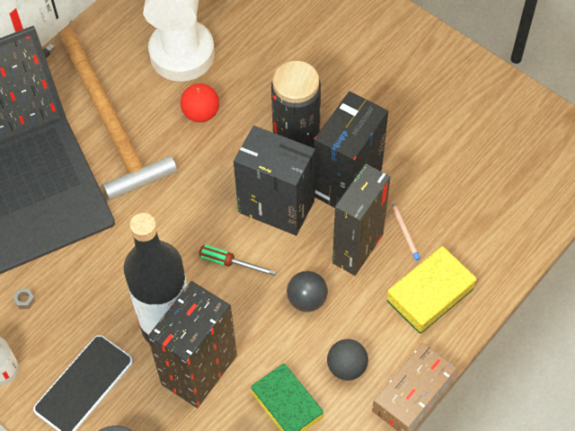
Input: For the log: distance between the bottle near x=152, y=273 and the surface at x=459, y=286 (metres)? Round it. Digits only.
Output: 0.5
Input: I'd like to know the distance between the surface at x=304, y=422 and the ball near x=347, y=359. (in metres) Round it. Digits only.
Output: 0.1
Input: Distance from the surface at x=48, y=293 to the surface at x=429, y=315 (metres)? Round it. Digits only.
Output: 0.5
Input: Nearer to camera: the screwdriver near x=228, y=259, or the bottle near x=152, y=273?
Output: bottle
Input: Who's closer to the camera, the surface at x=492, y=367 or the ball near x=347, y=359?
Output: ball near x=347, y=359
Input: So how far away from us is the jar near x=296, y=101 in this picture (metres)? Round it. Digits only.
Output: 1.7
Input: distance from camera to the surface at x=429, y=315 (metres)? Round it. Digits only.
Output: 1.7
